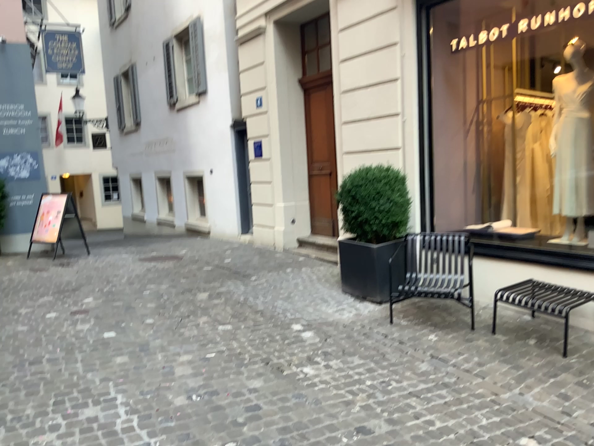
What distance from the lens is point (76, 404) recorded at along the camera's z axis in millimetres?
3045

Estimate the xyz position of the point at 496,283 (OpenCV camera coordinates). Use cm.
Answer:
(206, 60, 495)

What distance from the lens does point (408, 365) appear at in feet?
12.5

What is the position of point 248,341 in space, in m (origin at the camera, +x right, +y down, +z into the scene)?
(-0.38, 1.03, 4.31)

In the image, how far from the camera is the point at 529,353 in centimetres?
395

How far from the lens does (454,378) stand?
3562 mm

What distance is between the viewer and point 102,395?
318cm

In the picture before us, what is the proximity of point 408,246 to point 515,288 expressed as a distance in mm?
1036

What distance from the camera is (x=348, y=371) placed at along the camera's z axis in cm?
368

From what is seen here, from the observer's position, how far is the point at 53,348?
13.3 feet

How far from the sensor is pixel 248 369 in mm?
3684

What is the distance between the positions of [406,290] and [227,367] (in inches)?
81.7

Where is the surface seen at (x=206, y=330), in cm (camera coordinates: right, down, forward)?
(-80, 100, 461)

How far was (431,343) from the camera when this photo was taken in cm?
425

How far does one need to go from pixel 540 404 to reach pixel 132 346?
310 centimetres
